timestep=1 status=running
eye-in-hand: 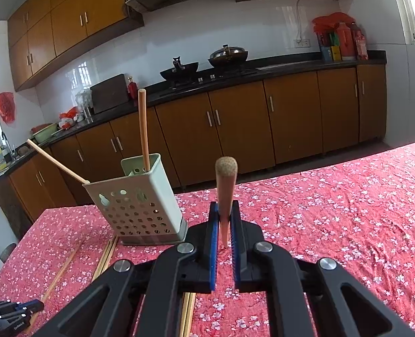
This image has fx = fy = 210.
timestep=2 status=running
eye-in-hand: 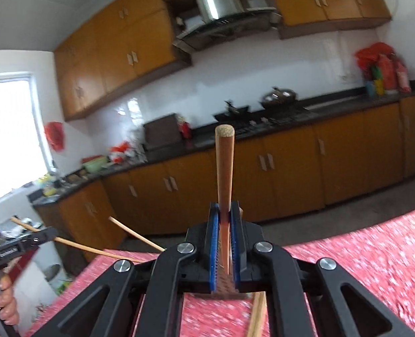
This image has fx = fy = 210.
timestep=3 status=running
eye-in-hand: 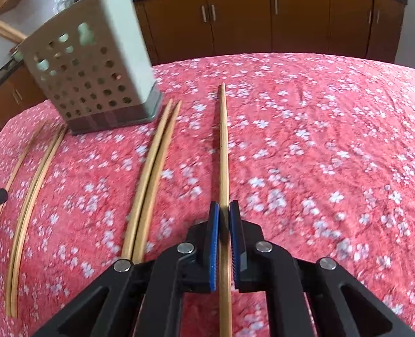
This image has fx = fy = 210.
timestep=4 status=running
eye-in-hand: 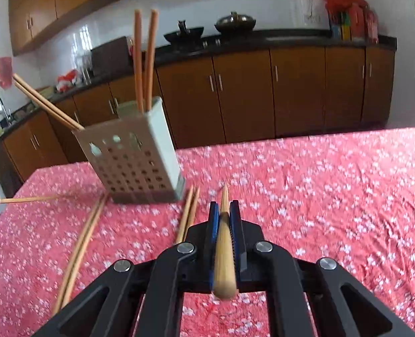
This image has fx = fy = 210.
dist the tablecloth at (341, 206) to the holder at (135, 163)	29 cm
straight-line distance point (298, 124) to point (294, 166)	127 cm
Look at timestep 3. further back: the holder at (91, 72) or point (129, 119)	point (129, 119)
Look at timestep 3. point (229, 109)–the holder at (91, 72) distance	14 cm
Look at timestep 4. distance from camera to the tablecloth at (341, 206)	23 cm
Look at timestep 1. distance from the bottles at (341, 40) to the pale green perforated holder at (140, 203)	191 cm
